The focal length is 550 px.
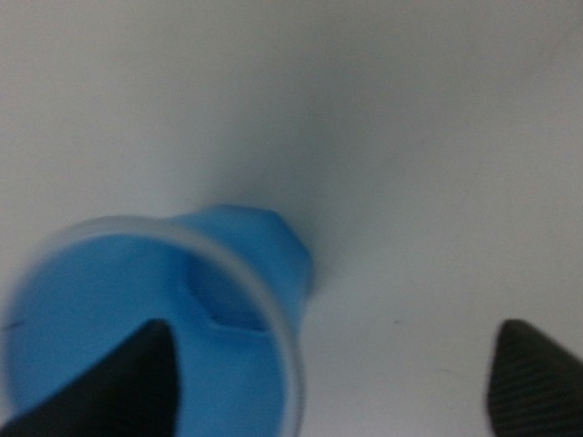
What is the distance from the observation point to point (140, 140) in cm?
18.3

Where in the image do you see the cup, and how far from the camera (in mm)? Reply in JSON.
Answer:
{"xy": [108, 304], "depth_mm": 159}

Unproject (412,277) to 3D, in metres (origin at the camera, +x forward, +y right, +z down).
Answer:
(0.174, 0.038, 0.019)

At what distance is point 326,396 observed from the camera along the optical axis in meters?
0.19

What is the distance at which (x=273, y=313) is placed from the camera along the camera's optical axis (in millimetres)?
175

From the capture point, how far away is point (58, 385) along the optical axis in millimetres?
138

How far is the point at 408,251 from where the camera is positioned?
0.17m

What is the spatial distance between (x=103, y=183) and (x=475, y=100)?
0.12 meters

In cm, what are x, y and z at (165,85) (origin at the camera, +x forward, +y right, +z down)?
(17.8, -4.1, -4.3)

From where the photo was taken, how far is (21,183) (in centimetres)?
19.5

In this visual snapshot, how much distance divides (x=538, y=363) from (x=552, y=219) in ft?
0.26

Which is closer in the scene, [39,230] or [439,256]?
[439,256]

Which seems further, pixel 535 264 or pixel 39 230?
pixel 39 230

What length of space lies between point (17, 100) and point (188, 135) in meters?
0.06

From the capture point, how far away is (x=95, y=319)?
6.01 inches

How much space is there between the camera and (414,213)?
0.17m

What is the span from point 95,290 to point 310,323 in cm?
6.9

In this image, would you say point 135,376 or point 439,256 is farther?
point 439,256
